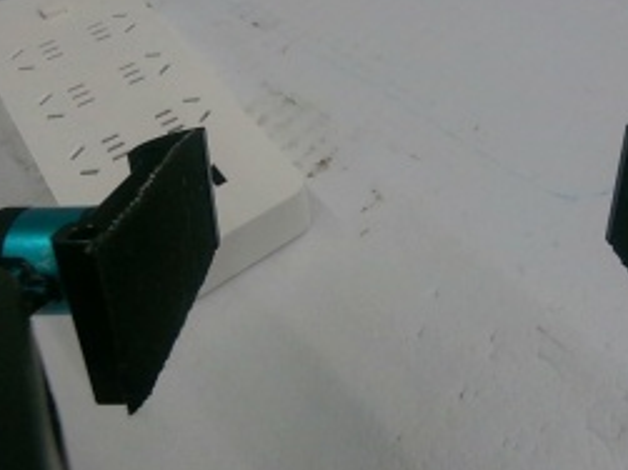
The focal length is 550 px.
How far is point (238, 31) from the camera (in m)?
0.34
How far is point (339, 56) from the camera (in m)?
0.32
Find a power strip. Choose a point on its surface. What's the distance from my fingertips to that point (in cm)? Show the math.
Where the fingertips would meet: at (412, 221), depth ≈ 11.2 cm
Power strip: at (103, 81), depth ≈ 26.2 cm
Forward = object depth - fingertip depth = 26.2 - 11.2 = 15.0 cm
Right of the fingertips ≈ -13.7 cm
Down from the fingertips ≈ -5.9 cm
Total distance = sqrt(forward^2 + right^2 + down^2) = sqrt(15.0^2 + (-13.7)^2 + (-5.9)^2) = 21.2 cm
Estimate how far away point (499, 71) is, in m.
0.32
